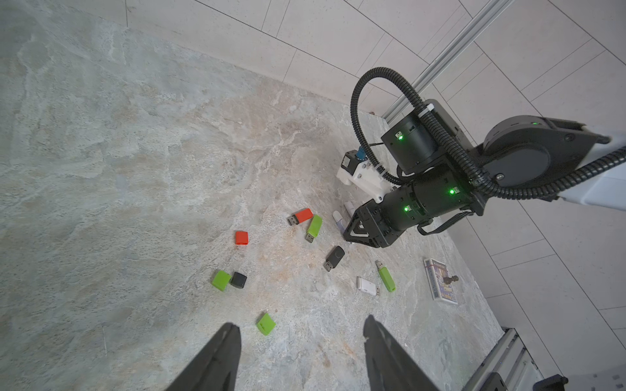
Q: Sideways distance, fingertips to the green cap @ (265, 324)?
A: Roughly 4.6 cm left.
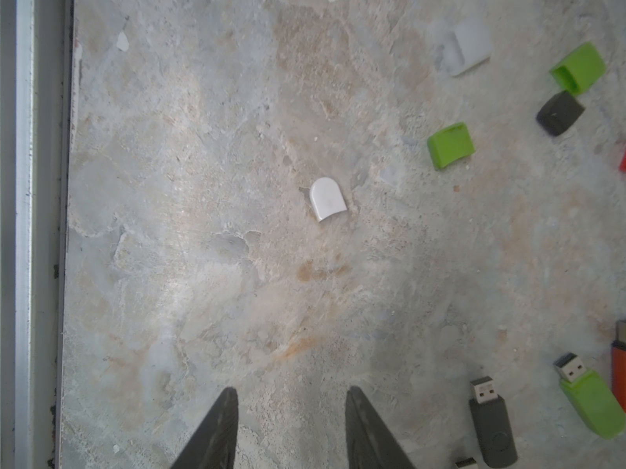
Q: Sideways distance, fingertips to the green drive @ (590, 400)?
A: Roughly 18.0 cm right.
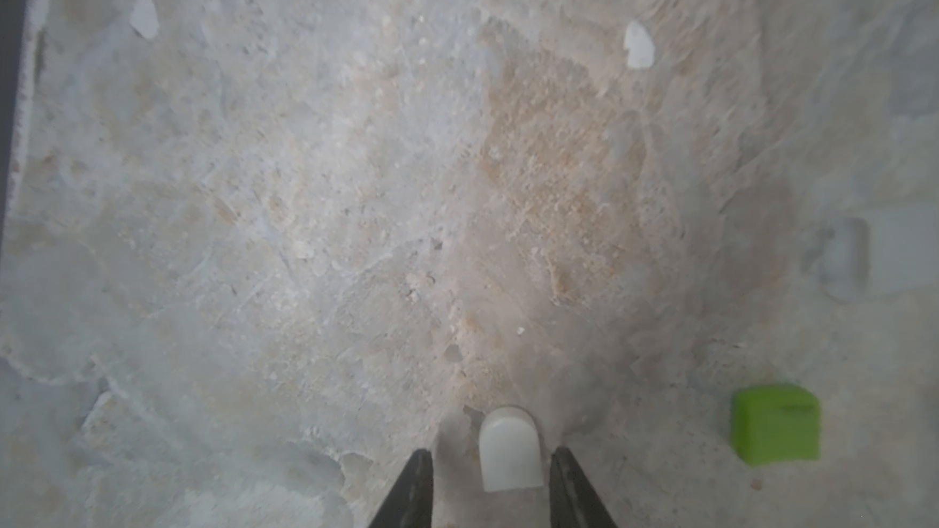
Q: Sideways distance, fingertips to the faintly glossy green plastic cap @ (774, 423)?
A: Roughly 7.4 cm right.
